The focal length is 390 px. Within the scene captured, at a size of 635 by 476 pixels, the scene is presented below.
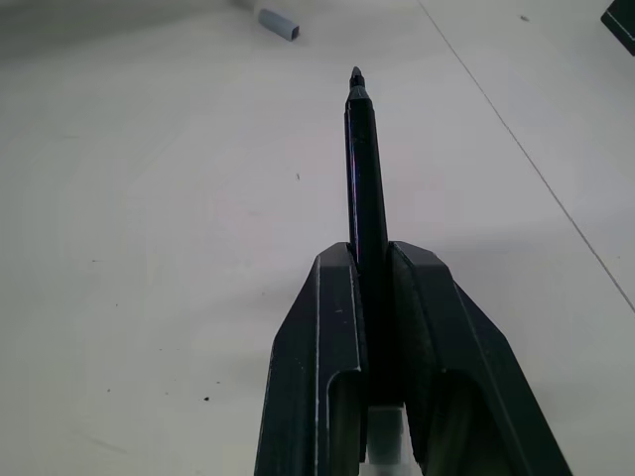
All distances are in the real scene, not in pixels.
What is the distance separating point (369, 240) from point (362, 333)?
3.0cm

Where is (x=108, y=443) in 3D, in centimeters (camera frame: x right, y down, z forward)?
(-8.2, 8.3, 15.6)

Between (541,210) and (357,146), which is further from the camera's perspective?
(541,210)

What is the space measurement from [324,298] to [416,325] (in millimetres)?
16

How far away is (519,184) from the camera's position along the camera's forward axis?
231mm

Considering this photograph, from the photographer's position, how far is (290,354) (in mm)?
62

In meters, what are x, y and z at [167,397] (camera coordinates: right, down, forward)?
(-0.063, 0.069, 0.168)

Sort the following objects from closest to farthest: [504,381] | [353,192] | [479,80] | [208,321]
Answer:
[504,381], [353,192], [208,321], [479,80]

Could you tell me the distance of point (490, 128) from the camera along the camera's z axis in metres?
0.254

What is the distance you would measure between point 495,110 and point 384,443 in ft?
0.823

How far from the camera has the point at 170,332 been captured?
18.3cm

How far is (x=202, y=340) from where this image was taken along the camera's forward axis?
0.601 feet

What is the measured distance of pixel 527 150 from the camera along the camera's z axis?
24.5 cm

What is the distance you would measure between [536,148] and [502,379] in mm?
233

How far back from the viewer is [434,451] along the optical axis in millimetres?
65

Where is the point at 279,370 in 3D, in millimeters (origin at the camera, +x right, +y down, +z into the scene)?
(-5, 20, 60)

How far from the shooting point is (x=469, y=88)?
0.275m

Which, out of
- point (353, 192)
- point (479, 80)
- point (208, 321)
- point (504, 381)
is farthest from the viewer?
point (479, 80)

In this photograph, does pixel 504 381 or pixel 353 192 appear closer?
pixel 504 381

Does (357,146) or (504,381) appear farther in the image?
(357,146)

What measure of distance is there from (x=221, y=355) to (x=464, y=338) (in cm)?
14.2

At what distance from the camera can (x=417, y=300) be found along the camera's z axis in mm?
67

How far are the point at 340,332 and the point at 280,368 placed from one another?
1.1 cm
